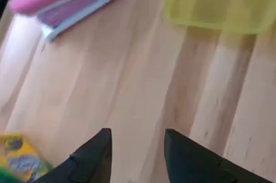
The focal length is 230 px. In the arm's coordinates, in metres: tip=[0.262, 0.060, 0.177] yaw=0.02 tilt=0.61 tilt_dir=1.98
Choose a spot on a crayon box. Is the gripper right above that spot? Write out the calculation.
Crayon box: pixel (2, 157)
Spot straight below the gripper: (167, 146)
Error right in the image ~ -0.197 m
Error up in the image ~ -0.014 m
Image right, in the arm's axes = (cos(yaw), sin(yaw)) = (cos(0.02), sin(0.02)) = (1.000, 0.020)
Image up, in the arm's axes = (-sin(yaw), cos(yaw)) = (-0.020, 1.000)
Move = error right * image right + error up * image up = -0.197 * (1.000, 0.020) + (-0.014) * (-0.020, 1.000) = (-0.197, -0.018) m
New position = tip + move = (0.262, 0.060) + (-0.197, -0.018) = (0.065, 0.042) m
Length of the move = sqrt((-0.197)**2 + (-0.018)**2) = 0.198 m
Lined up (within 0.02 m)? 0.198 >= 0.02, so no
